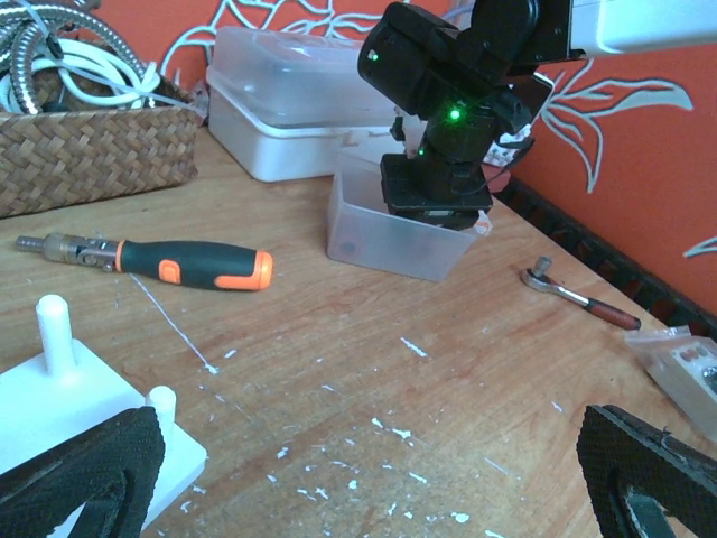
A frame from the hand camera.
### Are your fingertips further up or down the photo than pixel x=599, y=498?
up

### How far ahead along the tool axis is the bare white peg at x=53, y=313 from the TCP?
4.5 in

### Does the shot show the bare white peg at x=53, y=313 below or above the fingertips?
above

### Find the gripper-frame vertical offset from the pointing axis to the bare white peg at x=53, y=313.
down: 1.6 in

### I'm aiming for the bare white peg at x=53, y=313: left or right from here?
left

